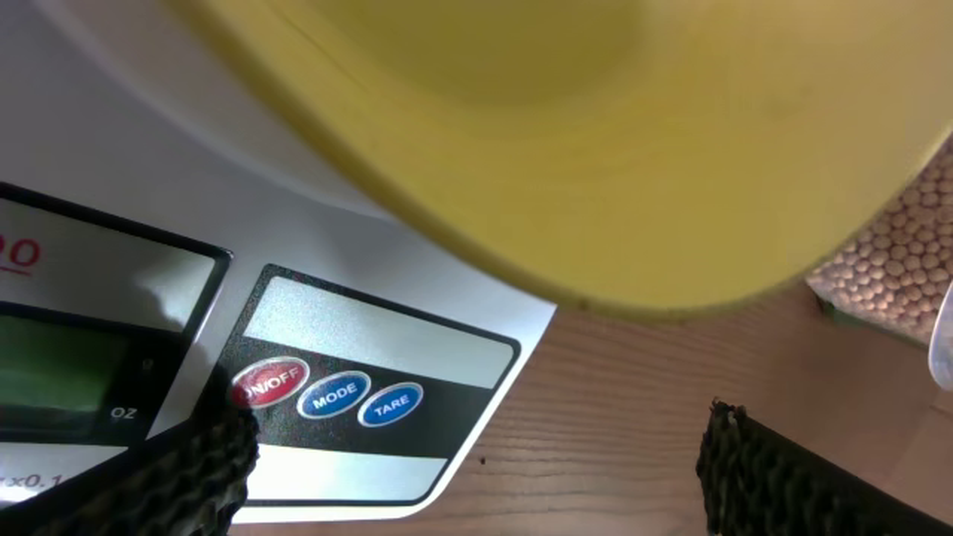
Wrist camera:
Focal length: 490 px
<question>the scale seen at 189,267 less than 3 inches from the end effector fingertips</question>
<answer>Yes.</answer>
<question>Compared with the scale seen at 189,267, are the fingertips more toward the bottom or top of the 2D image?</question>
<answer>Bottom.</answer>
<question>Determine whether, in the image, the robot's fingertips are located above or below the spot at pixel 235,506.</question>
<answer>Above.</answer>
